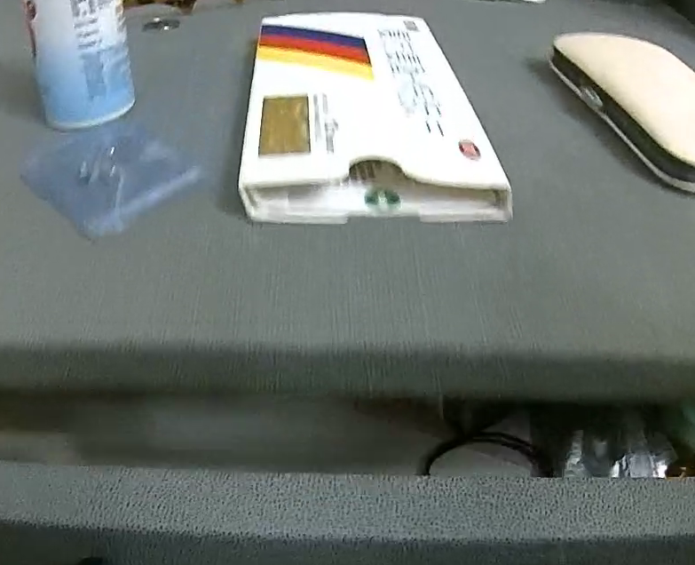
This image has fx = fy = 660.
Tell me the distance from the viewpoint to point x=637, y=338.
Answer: 162 mm.
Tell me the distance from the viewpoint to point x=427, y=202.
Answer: 204 mm.
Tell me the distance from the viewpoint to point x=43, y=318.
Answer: 167 mm.
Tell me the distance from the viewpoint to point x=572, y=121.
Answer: 255 mm.
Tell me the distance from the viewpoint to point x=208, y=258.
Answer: 185 mm.
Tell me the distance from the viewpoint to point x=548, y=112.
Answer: 260 mm.
